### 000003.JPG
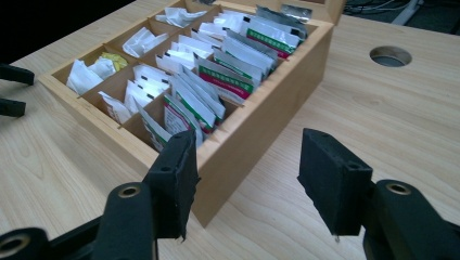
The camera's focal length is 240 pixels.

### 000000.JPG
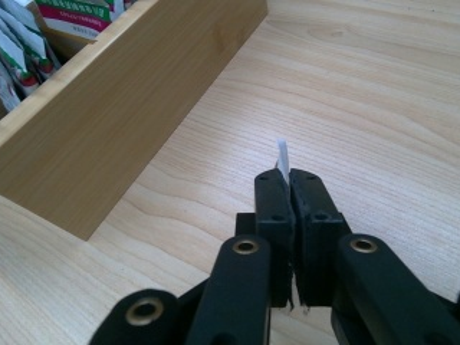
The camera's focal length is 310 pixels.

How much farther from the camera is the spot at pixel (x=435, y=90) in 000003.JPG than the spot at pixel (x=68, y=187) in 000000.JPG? 10.2 cm.
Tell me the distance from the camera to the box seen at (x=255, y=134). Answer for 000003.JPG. 20.4 cm.
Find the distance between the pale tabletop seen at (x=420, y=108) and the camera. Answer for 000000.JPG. 18.6 cm.
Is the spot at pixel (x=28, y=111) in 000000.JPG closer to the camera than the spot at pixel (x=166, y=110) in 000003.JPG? Yes.
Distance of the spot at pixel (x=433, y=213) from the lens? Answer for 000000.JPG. 15.2 cm.
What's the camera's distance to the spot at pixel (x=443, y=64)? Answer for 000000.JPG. 20.0 cm.
